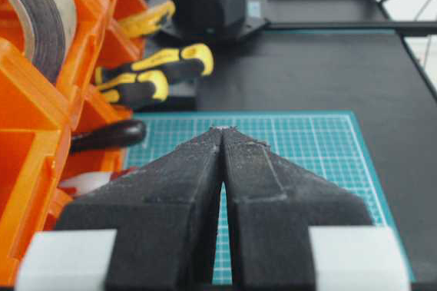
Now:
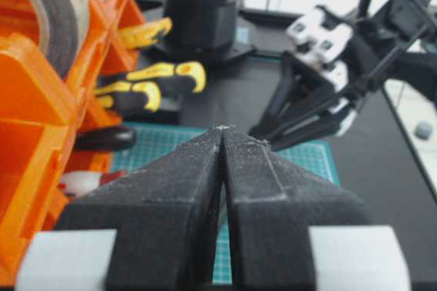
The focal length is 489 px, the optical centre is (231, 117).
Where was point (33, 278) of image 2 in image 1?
on the gripper
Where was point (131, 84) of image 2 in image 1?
[136, 75]
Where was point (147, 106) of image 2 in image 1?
[155, 96]
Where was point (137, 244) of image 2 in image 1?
on the gripper
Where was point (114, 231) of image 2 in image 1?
on the gripper
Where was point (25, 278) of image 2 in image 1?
on the gripper
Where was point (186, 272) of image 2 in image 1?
on the gripper
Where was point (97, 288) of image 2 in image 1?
on the gripper
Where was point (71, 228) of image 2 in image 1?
on the gripper
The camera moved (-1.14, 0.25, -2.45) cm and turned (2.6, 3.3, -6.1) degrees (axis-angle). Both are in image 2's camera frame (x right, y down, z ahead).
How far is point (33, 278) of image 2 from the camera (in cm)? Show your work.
In image 1: it moves with the camera, so can't triangulate
Depth ≈ 5.0 cm
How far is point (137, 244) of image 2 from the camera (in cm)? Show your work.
In image 1: it moves with the camera, so can't triangulate
Depth ≈ 5.3 cm
